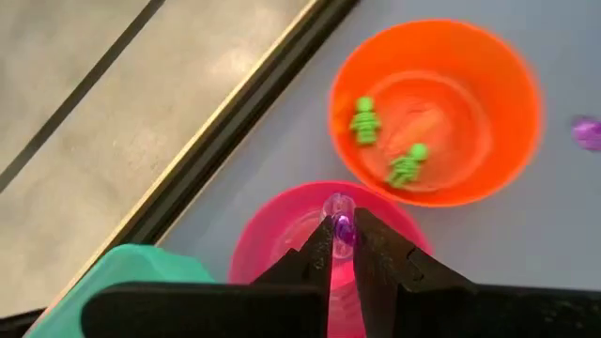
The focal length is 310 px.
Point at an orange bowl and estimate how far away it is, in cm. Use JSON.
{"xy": [445, 79], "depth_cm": 22.0}
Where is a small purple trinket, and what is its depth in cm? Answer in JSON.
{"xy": [585, 125], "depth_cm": 19.9}
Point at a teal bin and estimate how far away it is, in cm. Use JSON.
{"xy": [134, 263], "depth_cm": 17.6}
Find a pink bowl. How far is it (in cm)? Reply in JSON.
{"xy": [285, 222], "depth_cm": 20.7}
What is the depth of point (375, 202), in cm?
17.9
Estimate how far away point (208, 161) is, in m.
0.233
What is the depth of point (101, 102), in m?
1.328
